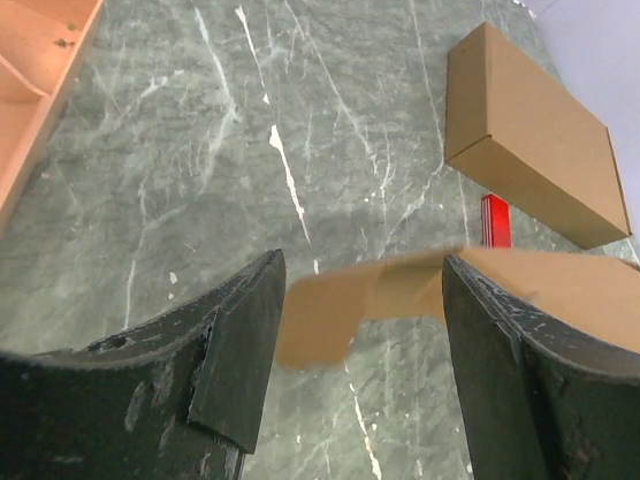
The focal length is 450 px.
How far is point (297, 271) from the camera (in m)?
0.322
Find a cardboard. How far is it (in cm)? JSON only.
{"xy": [520, 135], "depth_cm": 47.5}
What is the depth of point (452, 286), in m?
0.128
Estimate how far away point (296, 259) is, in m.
0.325
